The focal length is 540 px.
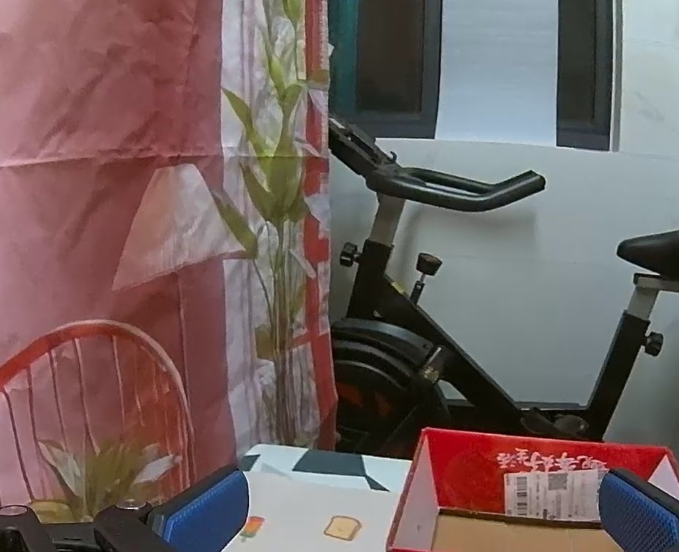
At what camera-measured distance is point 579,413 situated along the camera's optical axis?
3.582 feet

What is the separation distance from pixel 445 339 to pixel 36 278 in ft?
3.008

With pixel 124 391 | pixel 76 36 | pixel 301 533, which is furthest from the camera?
pixel 301 533

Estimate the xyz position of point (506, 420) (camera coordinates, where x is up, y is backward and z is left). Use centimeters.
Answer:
(-31.9, -114.0, -36.8)

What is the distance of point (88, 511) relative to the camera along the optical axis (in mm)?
460

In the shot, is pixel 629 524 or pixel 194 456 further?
pixel 194 456

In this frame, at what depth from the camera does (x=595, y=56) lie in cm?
131.8

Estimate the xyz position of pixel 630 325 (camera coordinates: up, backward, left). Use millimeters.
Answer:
(-94, -1030, -610)

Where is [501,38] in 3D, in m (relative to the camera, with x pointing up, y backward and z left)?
(0.683, -1.391, -0.429)

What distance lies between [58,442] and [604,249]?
1274 millimetres

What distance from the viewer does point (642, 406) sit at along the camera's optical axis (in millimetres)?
1311

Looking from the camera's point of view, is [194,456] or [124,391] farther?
[194,456]

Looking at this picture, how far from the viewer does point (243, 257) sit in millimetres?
772

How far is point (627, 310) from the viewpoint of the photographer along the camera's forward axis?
103.6cm

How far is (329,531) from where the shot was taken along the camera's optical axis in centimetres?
62.0

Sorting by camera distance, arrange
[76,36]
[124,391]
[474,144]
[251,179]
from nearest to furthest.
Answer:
[76,36], [124,391], [251,179], [474,144]

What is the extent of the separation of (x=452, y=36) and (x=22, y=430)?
144.3cm

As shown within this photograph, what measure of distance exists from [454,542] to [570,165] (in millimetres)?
1017

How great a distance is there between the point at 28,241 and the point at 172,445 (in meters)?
0.324

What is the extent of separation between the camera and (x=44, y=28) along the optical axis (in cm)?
37.5

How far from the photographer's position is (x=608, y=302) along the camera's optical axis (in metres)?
1.289

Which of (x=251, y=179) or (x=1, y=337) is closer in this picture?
(x=1, y=337)

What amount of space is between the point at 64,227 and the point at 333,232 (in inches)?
40.61
